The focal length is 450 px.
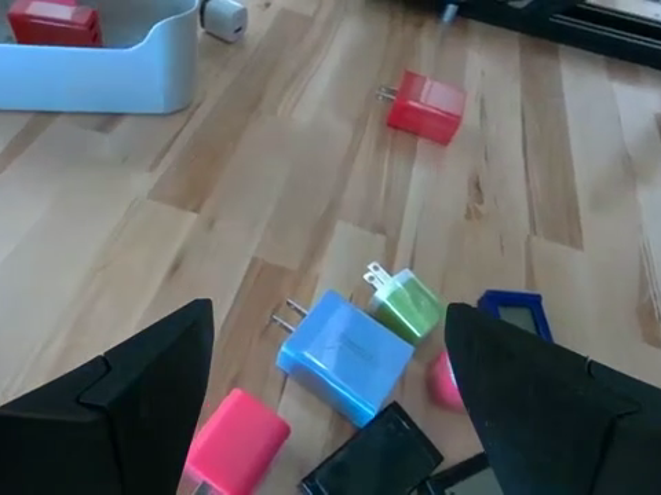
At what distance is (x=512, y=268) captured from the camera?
0.321m

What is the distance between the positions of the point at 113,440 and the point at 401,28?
0.531 m

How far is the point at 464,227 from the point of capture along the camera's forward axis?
33.6cm

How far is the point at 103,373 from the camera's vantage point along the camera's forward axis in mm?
67

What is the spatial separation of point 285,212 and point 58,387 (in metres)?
0.252

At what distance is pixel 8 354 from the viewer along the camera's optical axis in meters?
0.214

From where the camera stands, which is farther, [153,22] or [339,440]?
[153,22]

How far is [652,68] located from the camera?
549 mm

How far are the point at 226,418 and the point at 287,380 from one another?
0.054 m

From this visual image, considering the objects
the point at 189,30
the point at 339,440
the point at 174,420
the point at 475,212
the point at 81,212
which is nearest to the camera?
the point at 174,420

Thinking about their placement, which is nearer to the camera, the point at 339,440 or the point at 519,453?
the point at 519,453

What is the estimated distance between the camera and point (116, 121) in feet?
1.089

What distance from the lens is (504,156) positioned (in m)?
0.398

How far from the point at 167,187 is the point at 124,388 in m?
0.263

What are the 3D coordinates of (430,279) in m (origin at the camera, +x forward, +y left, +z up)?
(0.300, -0.065, -0.021)

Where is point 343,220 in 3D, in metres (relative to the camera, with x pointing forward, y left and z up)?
(0.316, -0.008, 0.019)

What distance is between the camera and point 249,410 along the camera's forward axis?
194 mm

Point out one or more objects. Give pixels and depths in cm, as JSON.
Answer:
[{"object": "blue plug block", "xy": [347, 354], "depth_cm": 22.7}, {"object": "pink block", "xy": [238, 433], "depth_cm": 18.6}]
